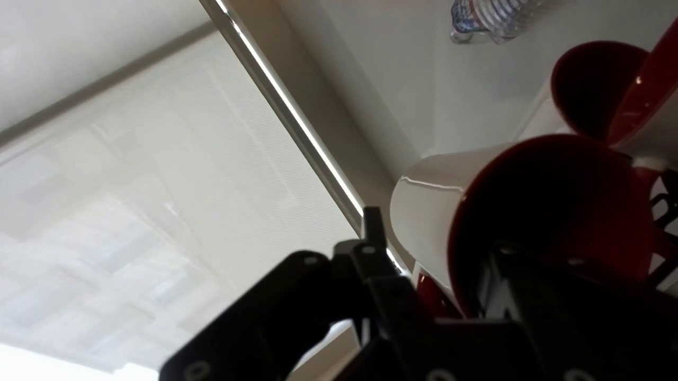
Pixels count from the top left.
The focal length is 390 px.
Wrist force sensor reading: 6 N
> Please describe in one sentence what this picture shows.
A black robotic gripper is positioned at a white mug with a red interior, with other red-lined items and a clear plastic object nearby on a white surface beside a window covered by a pale shade.
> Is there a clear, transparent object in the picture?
Yes, a clear, transparent object is visible near the top of the picture.
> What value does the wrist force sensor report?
The wrist force sensor reports 6 N.
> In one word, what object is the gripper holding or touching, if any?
Mug
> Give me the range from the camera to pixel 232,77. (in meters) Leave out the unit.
1.084
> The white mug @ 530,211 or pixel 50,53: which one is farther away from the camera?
pixel 50,53
